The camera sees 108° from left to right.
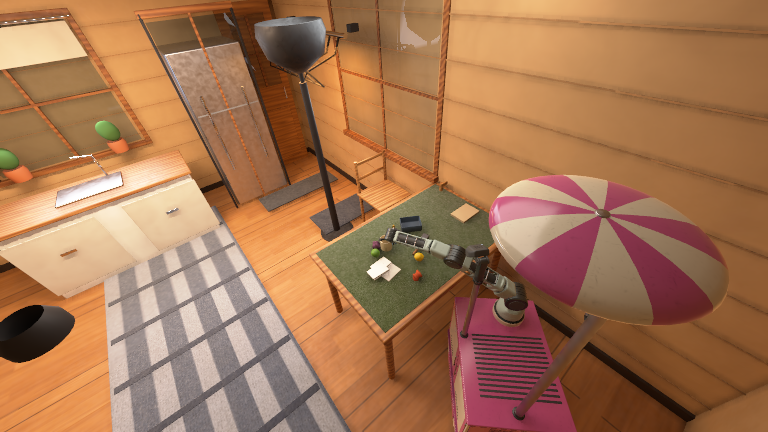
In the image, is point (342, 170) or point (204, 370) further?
point (342, 170)

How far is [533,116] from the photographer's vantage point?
5.782 ft

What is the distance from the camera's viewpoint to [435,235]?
2194mm

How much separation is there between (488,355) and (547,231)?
1.172 m

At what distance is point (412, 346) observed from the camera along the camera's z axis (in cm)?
234.8

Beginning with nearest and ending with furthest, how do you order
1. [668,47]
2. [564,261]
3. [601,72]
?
[564,261], [668,47], [601,72]

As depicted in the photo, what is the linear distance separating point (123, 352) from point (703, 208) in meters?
4.078

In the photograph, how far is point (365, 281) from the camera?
190.9cm

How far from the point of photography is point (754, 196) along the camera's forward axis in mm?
1202

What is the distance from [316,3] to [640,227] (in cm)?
342.7

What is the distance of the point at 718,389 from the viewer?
165.1 cm

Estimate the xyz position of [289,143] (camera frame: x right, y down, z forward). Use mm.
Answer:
(-1521, -1167, 4577)

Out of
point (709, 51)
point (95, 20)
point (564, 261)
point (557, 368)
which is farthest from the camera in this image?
point (95, 20)

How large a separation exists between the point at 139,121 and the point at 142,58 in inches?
27.63

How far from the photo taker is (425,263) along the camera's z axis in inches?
78.49

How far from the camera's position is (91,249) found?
9.332 ft

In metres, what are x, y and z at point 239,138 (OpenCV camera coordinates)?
(-1.781, -0.955, 3.505)

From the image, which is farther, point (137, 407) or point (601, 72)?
point (137, 407)

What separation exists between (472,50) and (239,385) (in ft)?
9.661

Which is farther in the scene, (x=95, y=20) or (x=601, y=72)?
(x=95, y=20)

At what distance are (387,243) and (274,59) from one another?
1.563 meters

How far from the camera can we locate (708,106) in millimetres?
1187

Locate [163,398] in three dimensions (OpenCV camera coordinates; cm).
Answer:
(-166.2, 137.6, 214.3)
